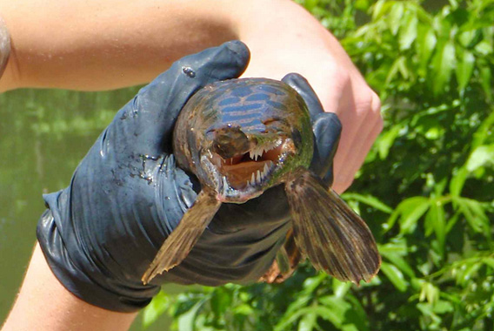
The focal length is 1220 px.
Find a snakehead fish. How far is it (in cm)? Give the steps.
Location: (258, 162)
Edge pixels: (187, 103), (371, 277)
Size in pixels = sqrt((371 - 187)^2 + (277 - 103)^2) = 253 px
True size: about 12.3 cm
Depth = focal length * true size / size in pixels = 1220 * 12.3 / 253 = 59.3 cm
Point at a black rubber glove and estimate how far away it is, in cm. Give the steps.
Location: (160, 196)
Edge pixels: (58, 277), (309, 86)
Size in pixels = sqrt((309 - 58)^2 + (277 - 86)^2) = 315 px
True size: about 16.9 cm
Depth = focal length * true size / size in pixels = 1220 * 16.9 / 315 = 65.5 cm
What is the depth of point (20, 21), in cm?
80.5
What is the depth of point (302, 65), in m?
0.740
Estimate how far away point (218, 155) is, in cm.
56.1
